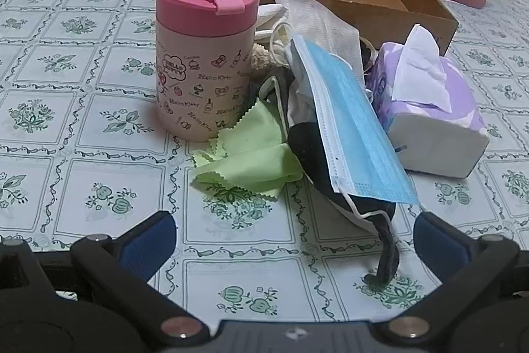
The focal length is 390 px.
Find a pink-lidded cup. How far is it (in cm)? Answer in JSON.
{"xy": [202, 53], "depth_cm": 28.4}
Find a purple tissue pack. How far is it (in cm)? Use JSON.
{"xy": [431, 103], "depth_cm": 32.3}
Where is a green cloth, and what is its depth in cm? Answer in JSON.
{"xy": [248, 156], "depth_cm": 30.2}
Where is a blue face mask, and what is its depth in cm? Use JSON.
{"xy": [353, 125], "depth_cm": 28.5}
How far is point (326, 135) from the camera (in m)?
0.25
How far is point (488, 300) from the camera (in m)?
0.07
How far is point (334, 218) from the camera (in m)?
0.30
